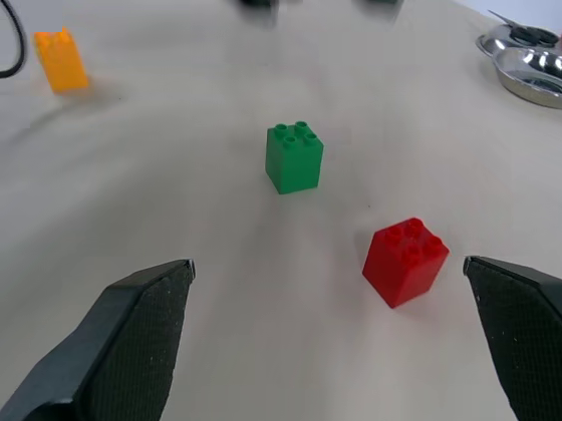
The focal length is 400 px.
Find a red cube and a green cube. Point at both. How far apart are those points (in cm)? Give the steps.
Red cube: pixel (406, 256), depth ≈ 20.8 cm
Green cube: pixel (293, 147), depth ≈ 26.7 cm
Gap in the image plane ≈ 9.4 cm
Depth gap = 26.7 - 20.8 = 5.9 cm
Distance = sqrt(gap in the image plane^2 + depth gap^2) = sqrt(9.4^2 + 5.9^2) = 11.1 cm
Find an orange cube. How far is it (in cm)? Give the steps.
Location: (56, 50)
Opposite edges: (43, 66), (78, 53)
Apparent size = sqrt((78 - 43)^2 + (66 - 53)^2) = 37 px
Physical size ≈ 3.0 cm
Distance from the camera = focal length * physical size / apparent size = 400 * 3.0 / 37 = 32.4 cm
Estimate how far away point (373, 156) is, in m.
0.342
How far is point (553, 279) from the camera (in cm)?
7.7
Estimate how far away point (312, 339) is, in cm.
21.7
